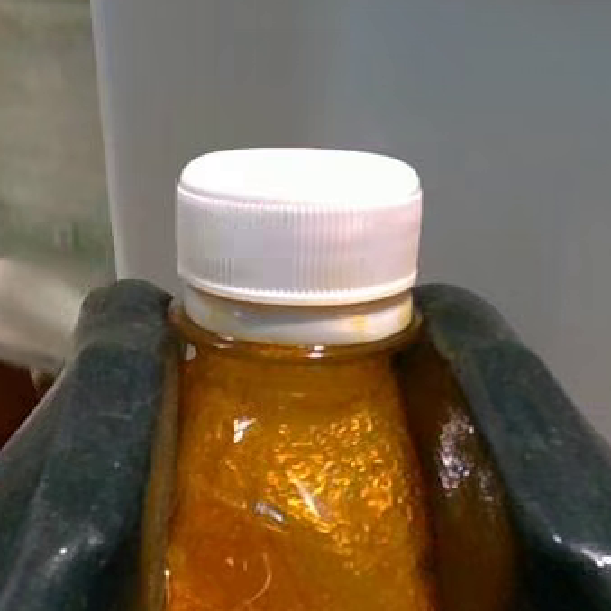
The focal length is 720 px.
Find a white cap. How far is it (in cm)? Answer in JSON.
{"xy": [298, 224], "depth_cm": 7.1}
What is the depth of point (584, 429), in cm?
6.4
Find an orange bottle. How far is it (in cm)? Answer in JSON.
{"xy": [298, 556], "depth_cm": 7.5}
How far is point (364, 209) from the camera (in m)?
0.071
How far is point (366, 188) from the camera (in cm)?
7.3
